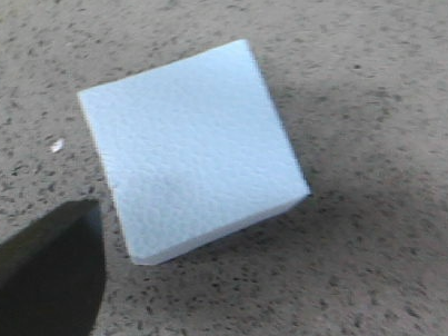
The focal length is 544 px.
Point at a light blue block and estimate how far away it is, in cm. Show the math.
Position in the image: (191, 148)
Opposite edges: (107, 181), (283, 124)
Apparent size = √((283 - 107)² + (181 - 124)²) = 185 px
True size ≈ 6.0 cm
Distance = focal length × true size / apparent size = 544 × 6.0 / 185 = 17.6 cm
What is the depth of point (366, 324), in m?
0.228
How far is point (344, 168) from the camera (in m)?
0.247
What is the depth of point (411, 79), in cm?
26.5
